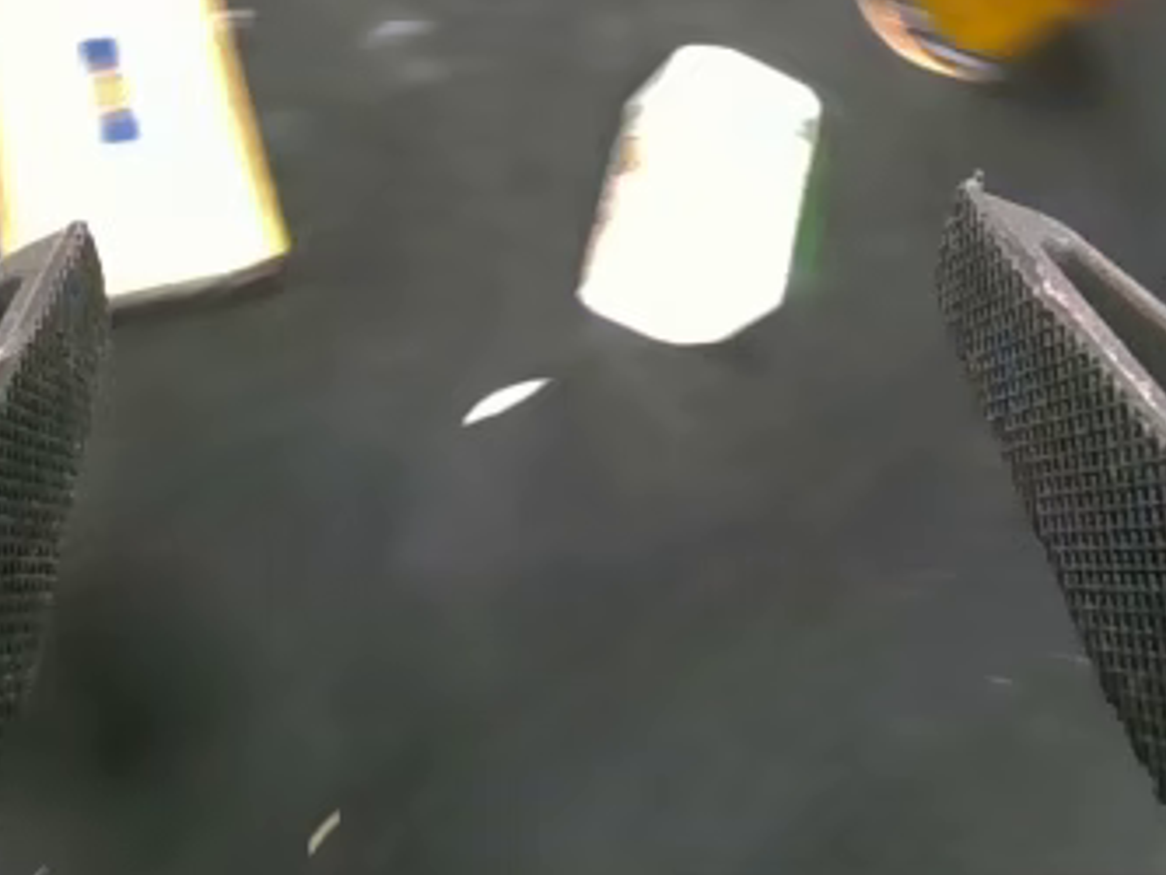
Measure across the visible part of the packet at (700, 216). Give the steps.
True span: about 9.3 cm
Edge pixels: (668, 340), (743, 52)
Span in pixels = sqrt((743 - 668)^2 + (340 - 52)^2) = 298 px
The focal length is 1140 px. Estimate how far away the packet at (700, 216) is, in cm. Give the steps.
Distance = focal length * true span / span in pixels = 1140 * 9.3 / 298 = 35.6 cm
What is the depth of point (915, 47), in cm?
43.1
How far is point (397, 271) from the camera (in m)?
0.333
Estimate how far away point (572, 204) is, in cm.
36.1
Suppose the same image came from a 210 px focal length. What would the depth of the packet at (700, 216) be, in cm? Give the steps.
Distance = focal length * true span / span in pixels = 210 * 9.3 / 298 = 6.6 cm
